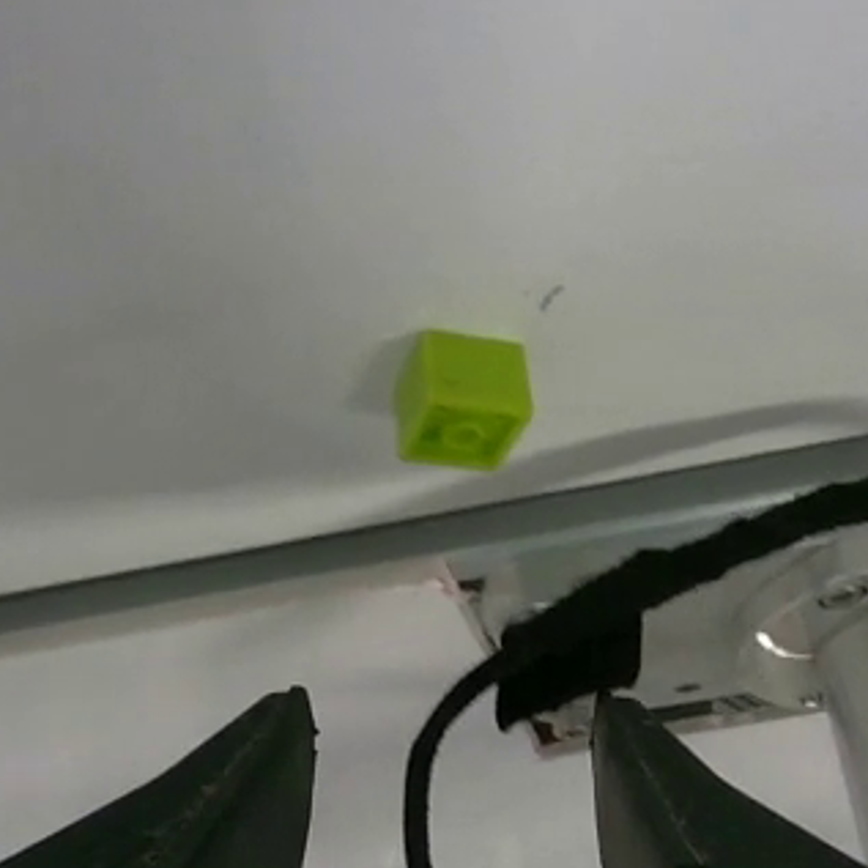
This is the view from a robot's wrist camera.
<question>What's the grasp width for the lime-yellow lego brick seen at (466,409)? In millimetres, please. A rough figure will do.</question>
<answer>I'd estimate 20 millimeters.</answer>
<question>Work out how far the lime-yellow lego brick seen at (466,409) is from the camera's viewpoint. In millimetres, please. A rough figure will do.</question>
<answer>Around 150 millimeters.</answer>
